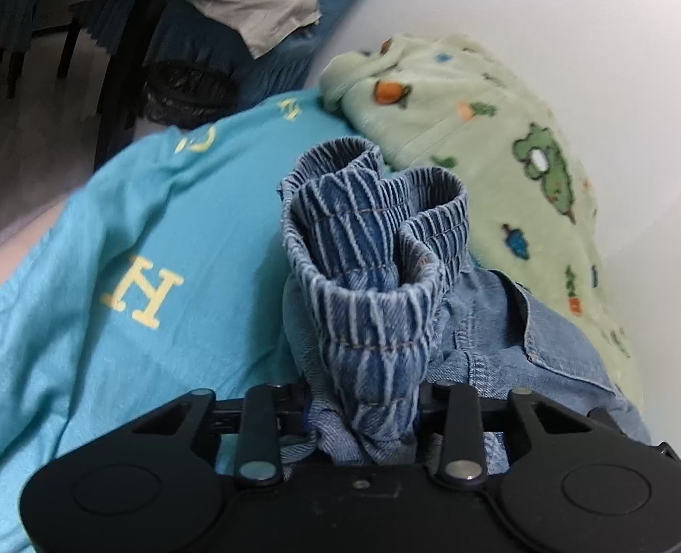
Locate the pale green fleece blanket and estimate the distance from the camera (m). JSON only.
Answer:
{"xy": [508, 148], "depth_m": 0.487}

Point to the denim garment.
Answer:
[531, 335]

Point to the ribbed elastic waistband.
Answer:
(377, 265)

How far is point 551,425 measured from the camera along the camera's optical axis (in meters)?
0.076

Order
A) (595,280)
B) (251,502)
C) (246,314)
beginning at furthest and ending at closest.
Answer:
(595,280)
(246,314)
(251,502)

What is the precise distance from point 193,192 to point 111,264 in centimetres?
9.9

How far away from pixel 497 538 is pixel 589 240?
2.371 ft

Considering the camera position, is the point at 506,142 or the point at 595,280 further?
the point at 595,280

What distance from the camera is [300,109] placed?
0.464 meters

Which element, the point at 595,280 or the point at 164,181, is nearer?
the point at 164,181

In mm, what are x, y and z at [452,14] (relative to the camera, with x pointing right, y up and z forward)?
(310, 770, 766)

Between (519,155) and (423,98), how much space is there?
181 mm

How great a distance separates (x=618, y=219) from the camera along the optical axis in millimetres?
923

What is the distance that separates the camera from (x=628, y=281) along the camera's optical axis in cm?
86.2

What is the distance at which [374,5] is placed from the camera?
32.00 inches

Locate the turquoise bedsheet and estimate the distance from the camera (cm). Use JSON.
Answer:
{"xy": [134, 228], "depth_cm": 18.2}

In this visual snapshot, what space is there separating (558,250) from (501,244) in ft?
0.423

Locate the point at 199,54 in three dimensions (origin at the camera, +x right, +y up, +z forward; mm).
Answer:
(-330, 506, 631)

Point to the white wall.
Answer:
(588, 22)

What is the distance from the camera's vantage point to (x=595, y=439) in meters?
0.057

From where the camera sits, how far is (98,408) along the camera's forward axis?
0.424ft

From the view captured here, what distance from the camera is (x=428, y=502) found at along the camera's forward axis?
0.050 meters
